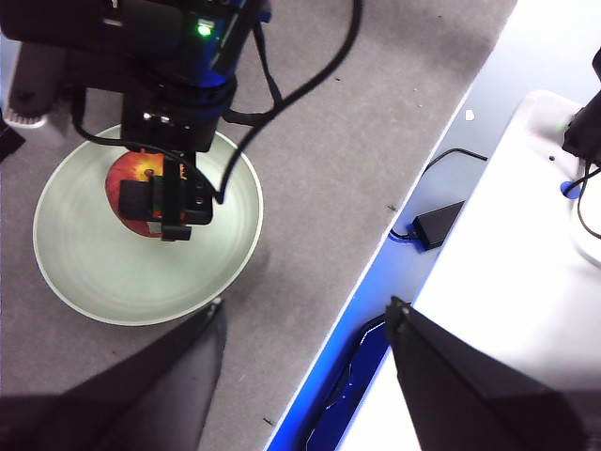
[request] Can you tell how far the green plate at x=93, y=272 is from the camera?
[A] 18.4 cm
[B] 37.9 cm
[reply] [B] 37.9 cm
[request] Can you tell how far point x=582, y=249 is from the camera?
[A] 180.0 cm
[B] 84.5 cm
[C] 39.7 cm
[D] 383.3 cm
[reply] [C] 39.7 cm
[request] Can you tell how far point x=465, y=378 is from the camera?
[A] 8.4 cm
[B] 4.5 cm
[reply] [A] 8.4 cm
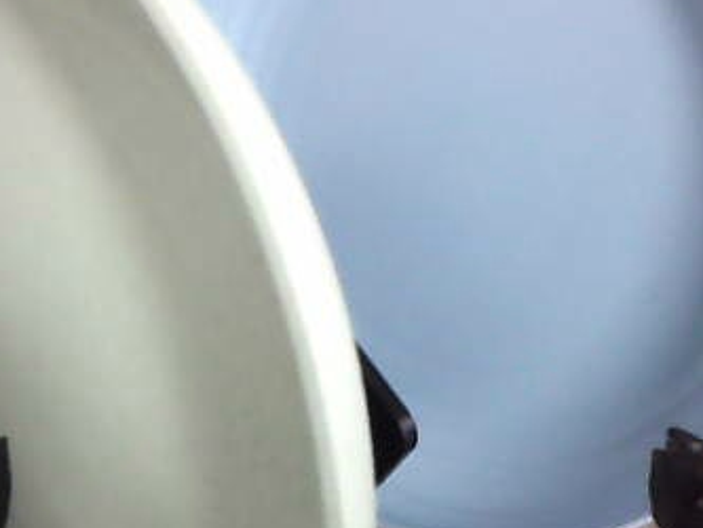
[request] Can you tell how far point x=231, y=290 is from the camera?
[A] 7.8 cm
[B] 14.2 cm
[C] 25.8 cm
[reply] [B] 14.2 cm
[request] Can you tell how far point x=243, y=474 is from the camera?
[A] 8.9 cm
[B] 14.5 cm
[reply] [B] 14.5 cm
[request] Can you tell how far the blue plate at x=596, y=144 is from the camera?
[A] 24.2 cm
[B] 15.9 cm
[reply] [A] 24.2 cm
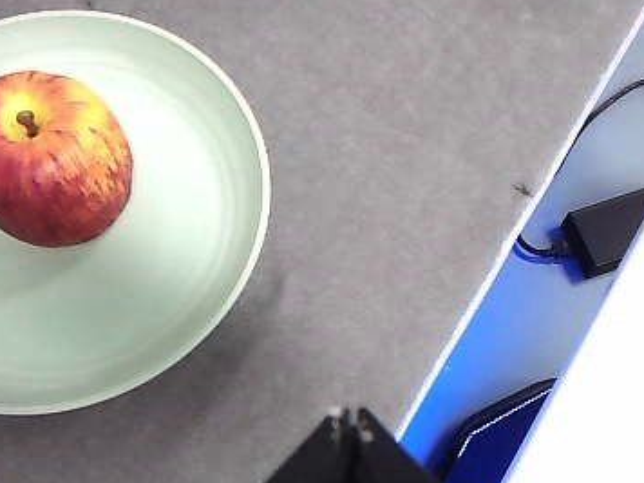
[request] Can you tell how far the apple at x=42, y=158 is from the camera?
[A] 93.9 cm
[B] 34.1 cm
[C] 67.0 cm
[D] 47.8 cm
[reply] [B] 34.1 cm
[request] Can you tell how far point x=632, y=368 is from the camera?
[A] 36.6 cm
[B] 71.9 cm
[reply] [A] 36.6 cm
[request] Can you tell how far point x=464, y=321 is from the camera?
[A] 38.3 cm
[B] 24.1 cm
[reply] [A] 38.3 cm
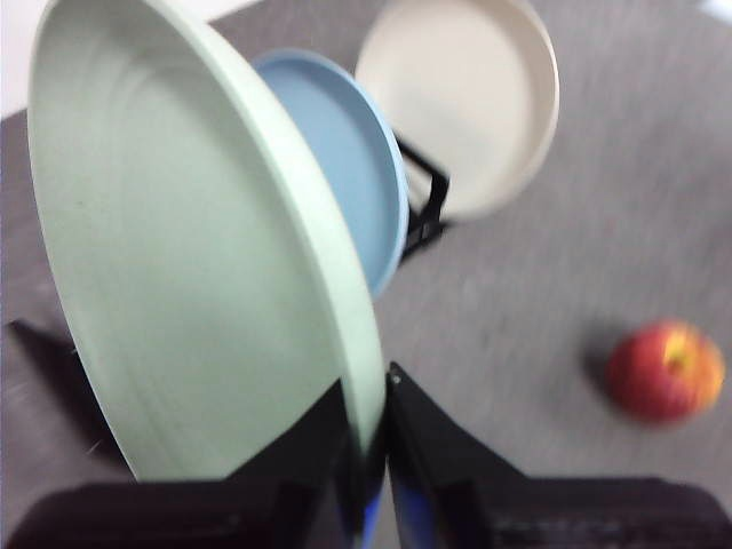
[request] Can you tell how far the green plate at x=196, y=263 is from the camera?
[A] 17.1 cm
[B] 10.0 cm
[reply] [A] 17.1 cm
[request] Can you tell how far point x=612, y=260 is from the camera?
[A] 48.4 cm
[B] 22.8 cm
[reply] [A] 48.4 cm
[request] Can you tell how far point x=447, y=303 is from the camera?
[A] 27.6 cm
[B] 76.4 cm
[C] 127.1 cm
[D] 45.9 cm
[reply] [D] 45.9 cm
